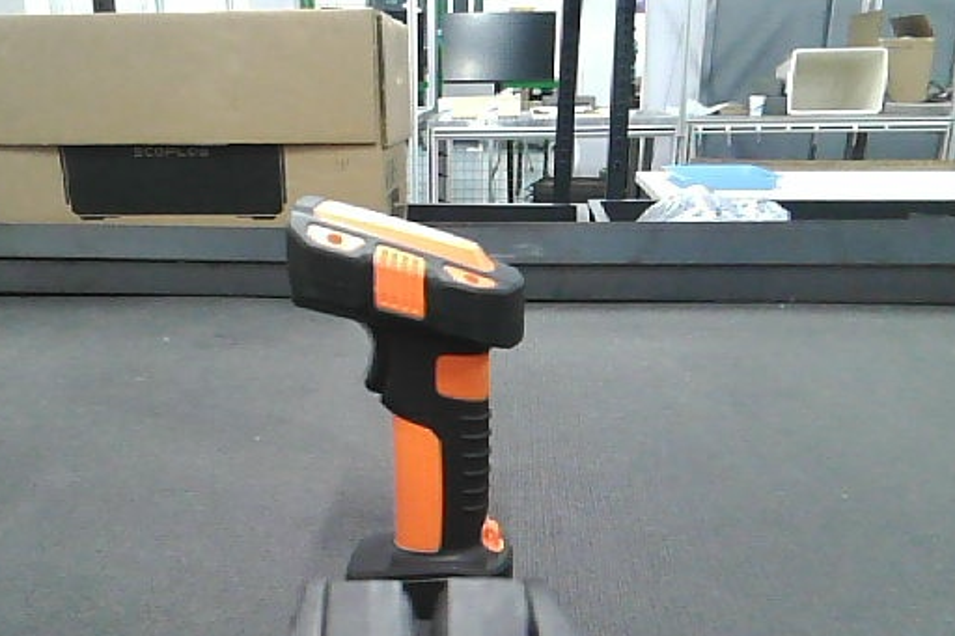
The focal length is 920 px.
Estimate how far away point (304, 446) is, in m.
0.618
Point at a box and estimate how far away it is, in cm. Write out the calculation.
Location: (118, 118)
Endpoints: (173, 14), (176, 223)
Size in pixels = √((176 − 173)² + (223 − 14)²) = 209 px
Physical size ≈ 21.6 cm
Depth = focal length × physical size ÷ size in pixels = 920 × 21.6 ÷ 209 = 95.1 cm
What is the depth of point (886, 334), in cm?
83.4
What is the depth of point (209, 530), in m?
0.508
